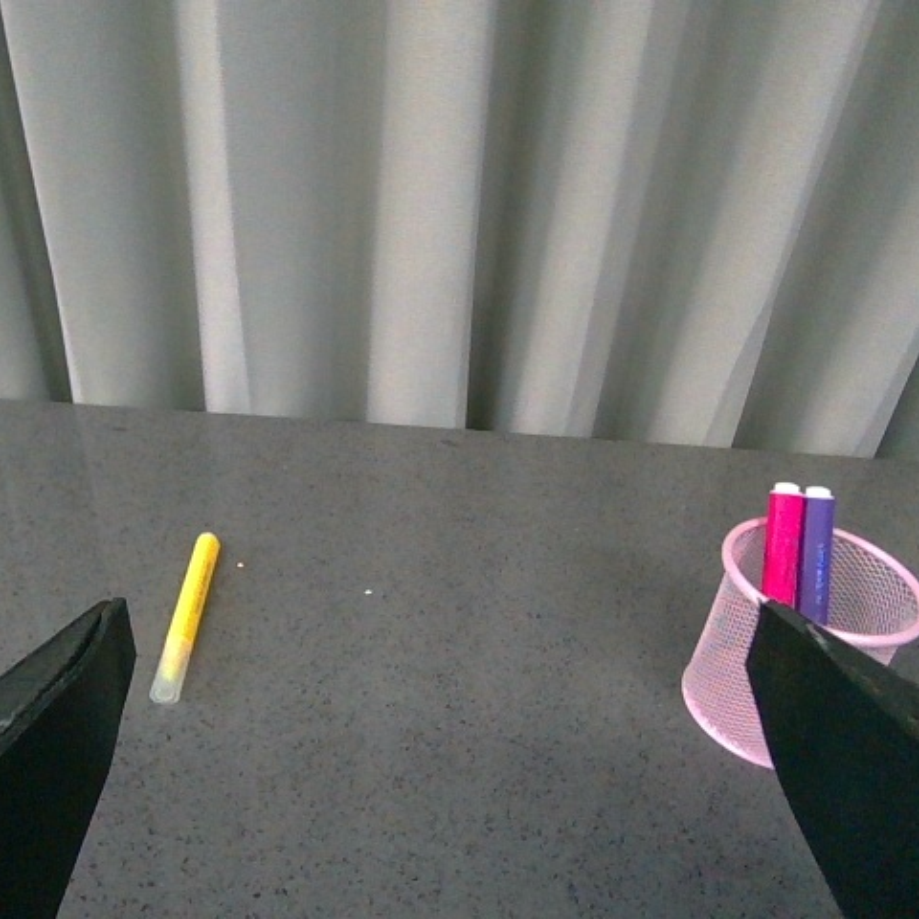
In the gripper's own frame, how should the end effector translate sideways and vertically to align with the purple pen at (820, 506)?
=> Move the gripper 0.208 meters right and 0.125 meters down.
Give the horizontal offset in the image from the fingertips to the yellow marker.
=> It comes to 0.112 meters left.
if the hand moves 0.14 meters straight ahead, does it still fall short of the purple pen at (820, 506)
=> Yep.
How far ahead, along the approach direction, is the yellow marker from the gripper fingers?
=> About 0.245 meters along the axis.
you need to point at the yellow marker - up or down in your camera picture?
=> Down in the wrist-cam view.
